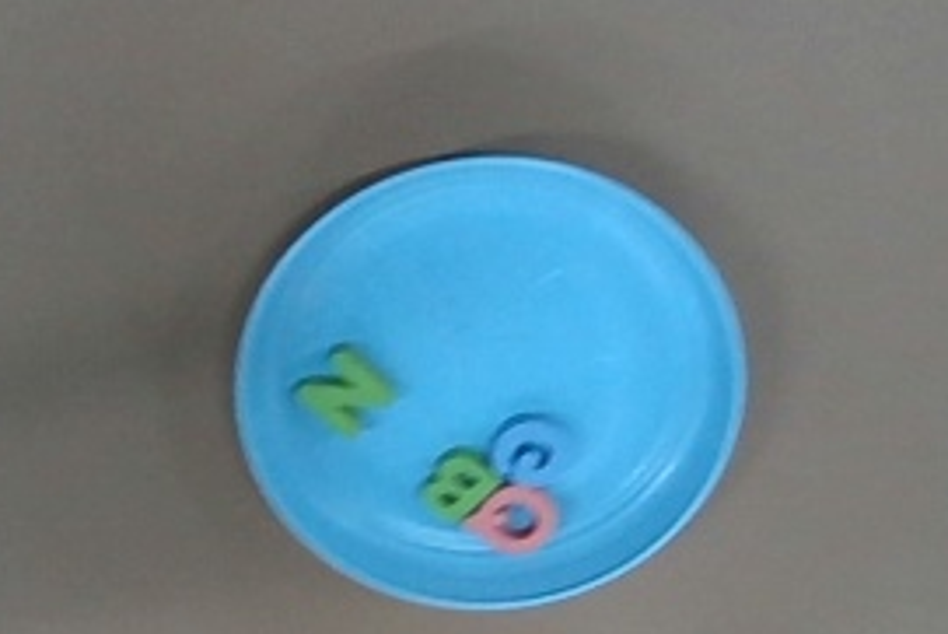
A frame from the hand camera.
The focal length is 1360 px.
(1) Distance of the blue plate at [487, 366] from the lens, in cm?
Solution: 55.1 cm
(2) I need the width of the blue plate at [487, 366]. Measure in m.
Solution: 0.199 m
